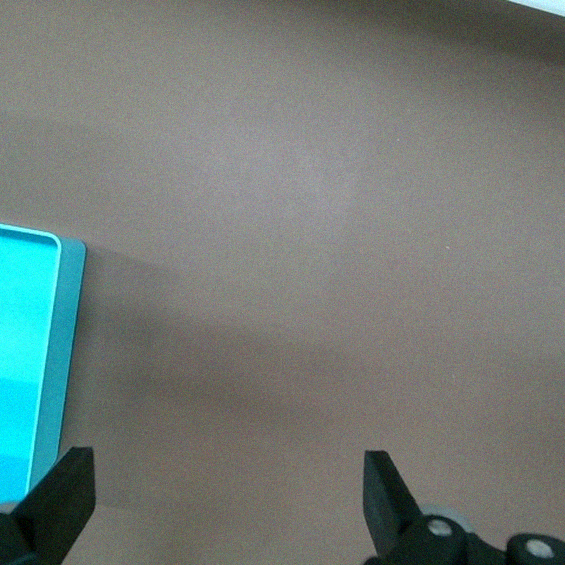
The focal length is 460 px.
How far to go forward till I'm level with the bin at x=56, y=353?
~14.2 in.
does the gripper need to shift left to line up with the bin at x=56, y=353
Yes.
